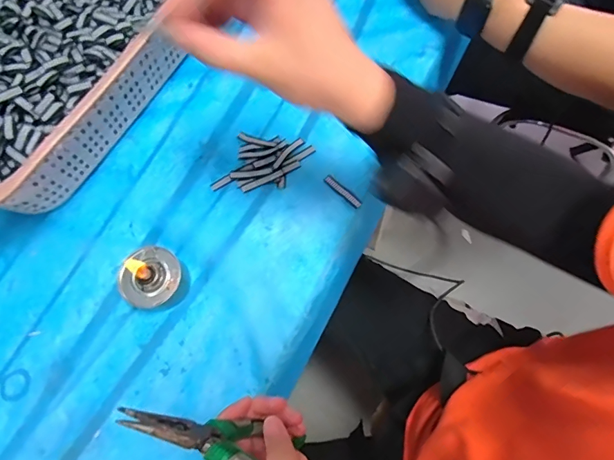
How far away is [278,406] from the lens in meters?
0.362

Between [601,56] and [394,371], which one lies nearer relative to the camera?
[601,56]

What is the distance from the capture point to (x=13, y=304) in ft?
1.541

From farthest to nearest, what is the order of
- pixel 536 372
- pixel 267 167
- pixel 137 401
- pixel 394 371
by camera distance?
pixel 394 371 > pixel 267 167 > pixel 137 401 > pixel 536 372

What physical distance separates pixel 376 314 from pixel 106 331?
0.357m

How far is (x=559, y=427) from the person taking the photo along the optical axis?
30.5 cm

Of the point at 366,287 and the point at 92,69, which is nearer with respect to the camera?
the point at 92,69

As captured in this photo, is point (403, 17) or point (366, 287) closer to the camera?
point (403, 17)

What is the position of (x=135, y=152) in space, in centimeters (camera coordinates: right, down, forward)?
(-19.7, -8.9, 51.8)

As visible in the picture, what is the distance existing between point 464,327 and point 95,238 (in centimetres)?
48.8

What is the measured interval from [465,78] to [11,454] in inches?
34.90

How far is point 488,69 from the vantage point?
803 mm

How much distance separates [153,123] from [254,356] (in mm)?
299

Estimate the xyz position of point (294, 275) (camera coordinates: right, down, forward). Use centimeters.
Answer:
(-1.1, 4.8, 45.4)

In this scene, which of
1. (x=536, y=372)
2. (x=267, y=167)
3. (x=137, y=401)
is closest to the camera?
(x=536, y=372)

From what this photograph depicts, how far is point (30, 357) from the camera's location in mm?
453

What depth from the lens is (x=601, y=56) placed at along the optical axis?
425 millimetres

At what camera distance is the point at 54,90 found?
457 mm

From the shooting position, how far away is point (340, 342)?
0.720 m

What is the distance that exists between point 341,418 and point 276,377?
77.3 cm

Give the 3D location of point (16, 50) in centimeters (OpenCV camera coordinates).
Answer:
(-29.2, -18.2, 46.3)

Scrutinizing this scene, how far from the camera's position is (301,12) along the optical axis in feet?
0.868

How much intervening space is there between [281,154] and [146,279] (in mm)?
197
